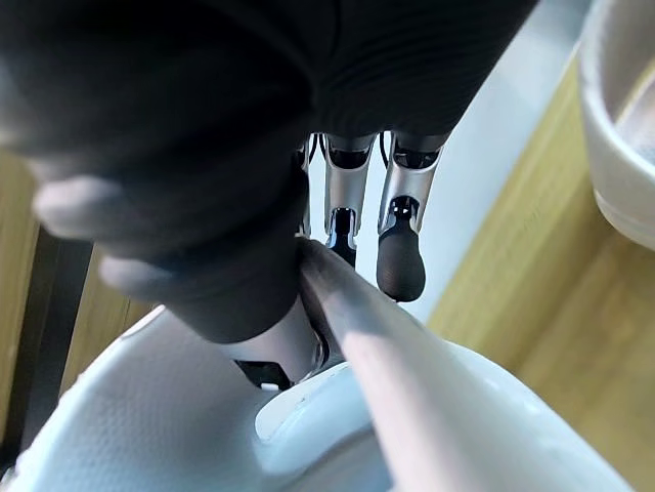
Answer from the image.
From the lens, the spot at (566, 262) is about 19.9 cm away.
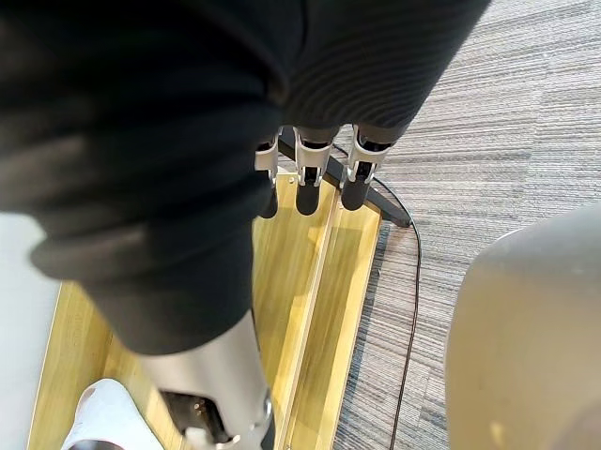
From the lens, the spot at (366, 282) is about 53.3 cm away.
